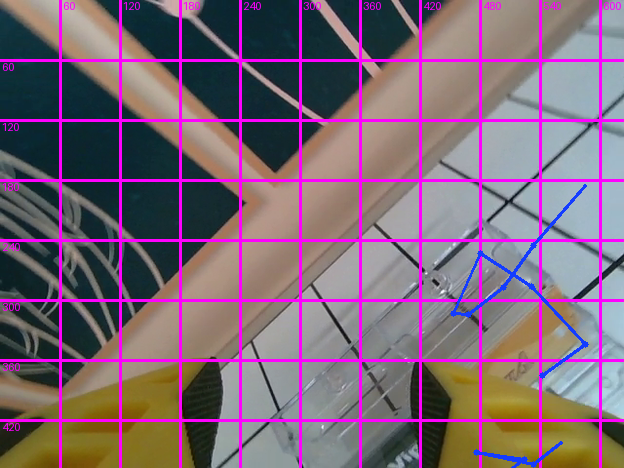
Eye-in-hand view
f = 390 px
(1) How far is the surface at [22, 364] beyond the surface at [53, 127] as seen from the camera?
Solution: 100 mm
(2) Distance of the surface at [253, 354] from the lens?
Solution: 443 mm
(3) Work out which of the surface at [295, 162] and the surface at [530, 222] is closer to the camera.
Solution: the surface at [530, 222]
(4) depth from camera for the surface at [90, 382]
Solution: 445 mm
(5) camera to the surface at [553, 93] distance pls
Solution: 382 mm
